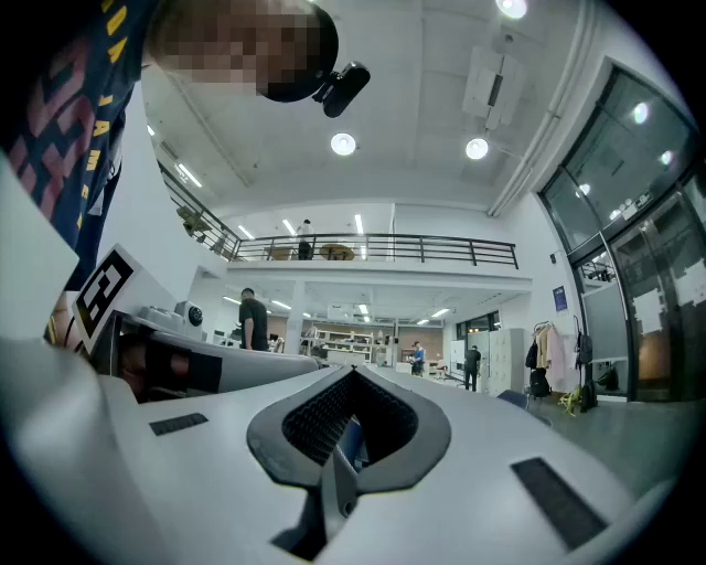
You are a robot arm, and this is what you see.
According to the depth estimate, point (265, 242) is 15.4 ft from the camera.
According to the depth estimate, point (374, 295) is 15.7 ft from the camera.
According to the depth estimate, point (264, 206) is 15.3 ft from the camera.
